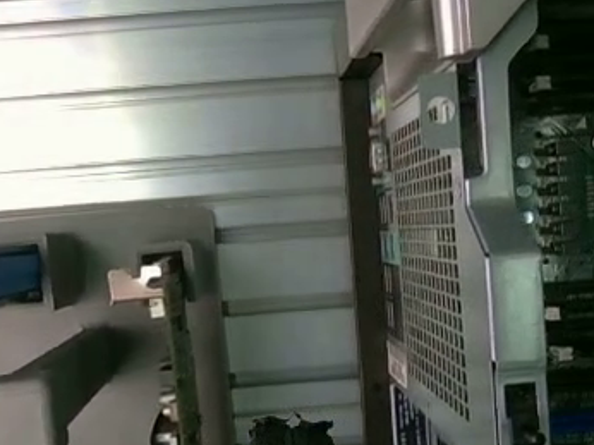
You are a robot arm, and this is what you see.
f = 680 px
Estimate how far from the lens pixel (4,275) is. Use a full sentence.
The camera sees pixel (4,275) at a depth of 10.8 inches.
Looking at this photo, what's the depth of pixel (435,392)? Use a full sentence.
Pixel (435,392) appears at a camera distance of 10.7 inches.
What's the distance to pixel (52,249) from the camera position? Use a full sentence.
From where the picture was taken, pixel (52,249) is about 12.7 inches away.
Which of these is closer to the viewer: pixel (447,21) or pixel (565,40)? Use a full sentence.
For pixel (447,21) versus pixel (565,40), closer to the camera is pixel (447,21).
